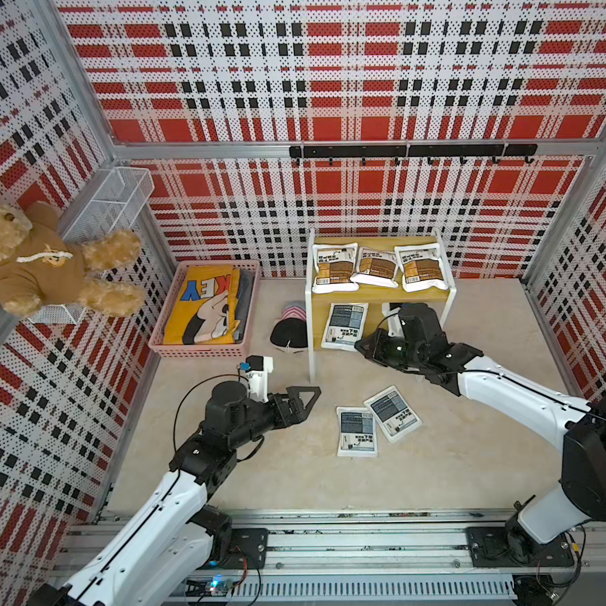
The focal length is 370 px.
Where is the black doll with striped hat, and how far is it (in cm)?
(290, 334), 98.9 cm
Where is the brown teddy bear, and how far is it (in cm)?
(24, 248), 54.7 cm
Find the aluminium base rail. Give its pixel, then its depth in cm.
(455, 562), 73.8 cm
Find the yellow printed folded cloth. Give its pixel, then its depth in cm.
(205, 309), 106.1 cm
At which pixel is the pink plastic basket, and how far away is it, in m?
(156, 342), 1.015 m
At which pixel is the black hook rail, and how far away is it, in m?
(331, 153), 0.905 m
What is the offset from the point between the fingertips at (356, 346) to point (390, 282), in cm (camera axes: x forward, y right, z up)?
-9.7, 6.5, 13.5
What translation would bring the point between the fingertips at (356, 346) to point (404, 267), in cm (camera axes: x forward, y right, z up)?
-6.9, 9.6, 16.9
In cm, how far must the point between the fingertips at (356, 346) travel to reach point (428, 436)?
29.4
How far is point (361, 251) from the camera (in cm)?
80.8
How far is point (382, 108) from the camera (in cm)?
86.4
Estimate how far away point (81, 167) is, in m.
0.83
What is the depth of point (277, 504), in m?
0.82
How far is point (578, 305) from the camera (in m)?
1.04
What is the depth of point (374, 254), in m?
0.79
